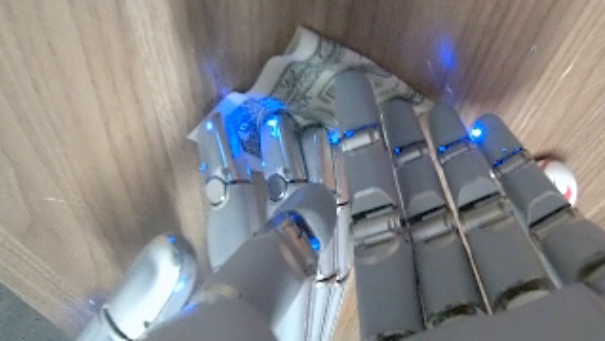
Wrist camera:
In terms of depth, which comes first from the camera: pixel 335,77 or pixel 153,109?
pixel 335,77

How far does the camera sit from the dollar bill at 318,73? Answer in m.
0.155

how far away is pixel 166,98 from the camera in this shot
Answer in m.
0.170

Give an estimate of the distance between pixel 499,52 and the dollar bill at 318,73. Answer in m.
0.073

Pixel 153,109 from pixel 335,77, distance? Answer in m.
0.072

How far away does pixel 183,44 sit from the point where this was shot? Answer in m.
0.152

